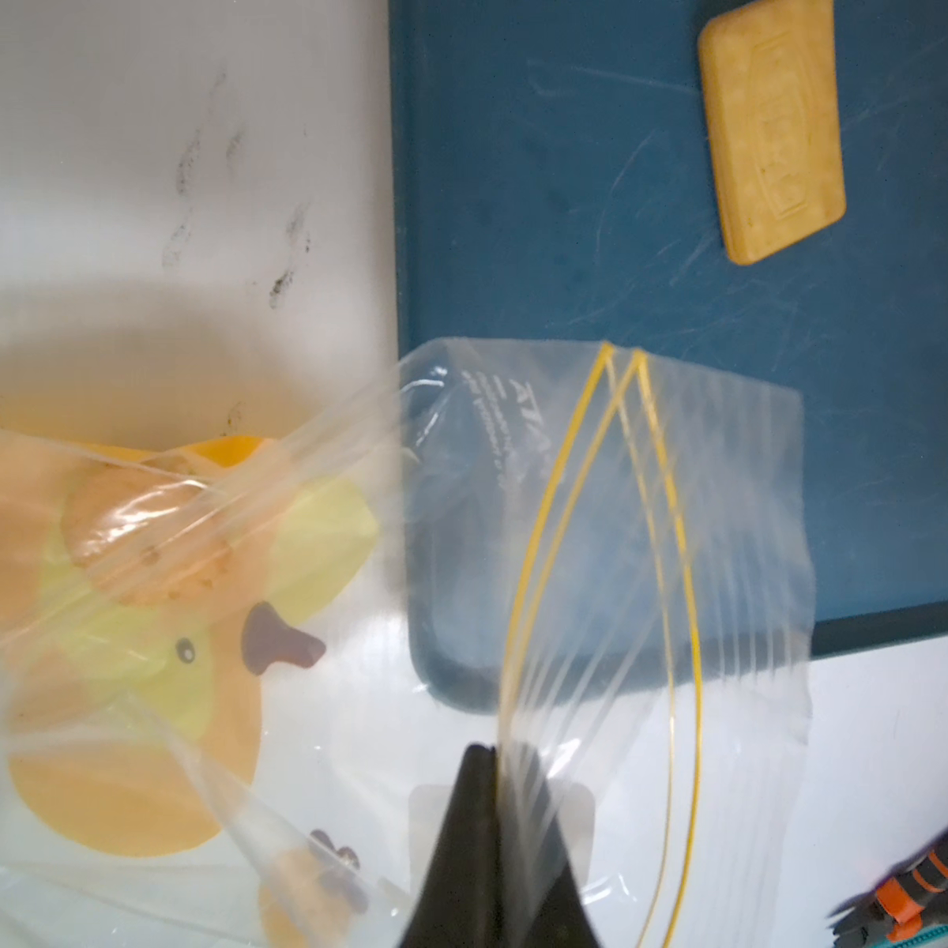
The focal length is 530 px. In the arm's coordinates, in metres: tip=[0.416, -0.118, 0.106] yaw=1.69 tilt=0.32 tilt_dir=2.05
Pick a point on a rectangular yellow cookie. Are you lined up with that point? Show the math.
Rectangular yellow cookie: at (765, 47)
Going straight down, the gripper lands at: (424, 544)
Gap right in the image: about 0.089 m
Gap up in the image: about 0.127 m
Image right, in the arm's axes = (cos(yaw), sin(yaw)) = (cos(1.69), sin(1.69)) = (-0.119, 0.993)
Image up, in the arm's axes = (-sin(yaw), cos(yaw)) = (-0.993, -0.119)
Move = gap right * image right + gap up * image up = 0.089 * (-0.119, 0.993) + 0.127 * (-0.993, -0.119) = (-0.137, 0.073) m
Target = tip + move = (0.416, -0.118) + (-0.137, 0.073) = (0.279, -0.045) m
Length of the move = sqrt((-0.137)^2 + 0.073^2) = 0.155 m
Lined up (within 0.02 m)? 0.155 >= 0.02, so no
